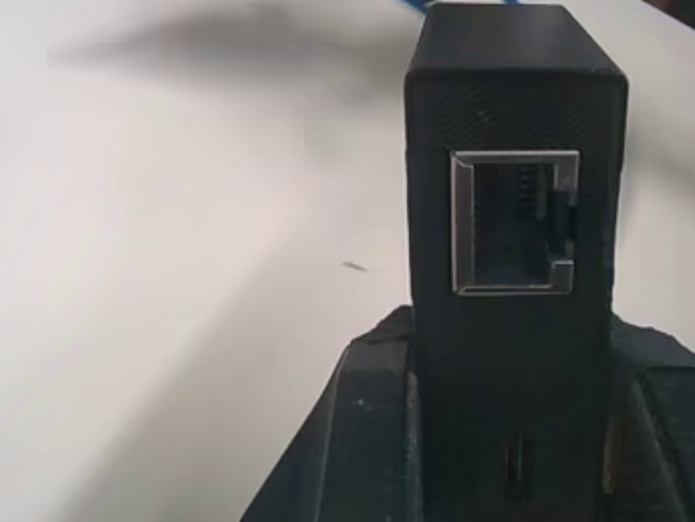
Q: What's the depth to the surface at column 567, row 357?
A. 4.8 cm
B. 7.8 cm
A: B
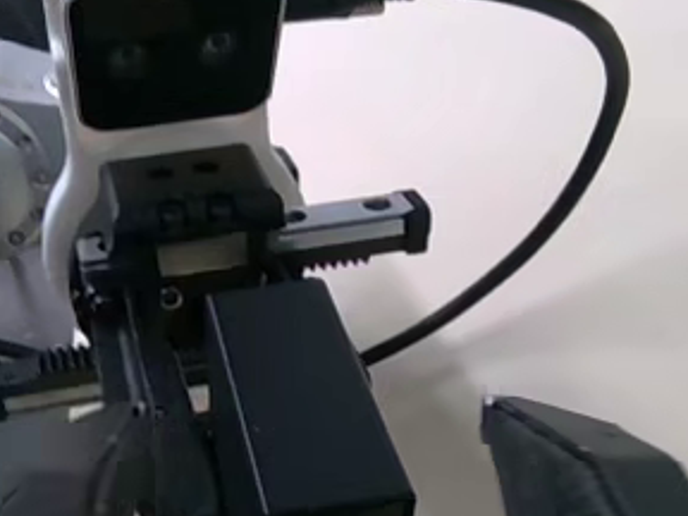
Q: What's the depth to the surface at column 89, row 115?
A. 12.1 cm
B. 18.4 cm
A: B
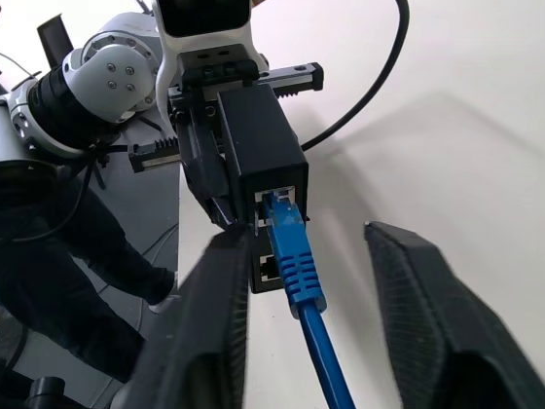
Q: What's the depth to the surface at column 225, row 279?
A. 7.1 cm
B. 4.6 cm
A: A
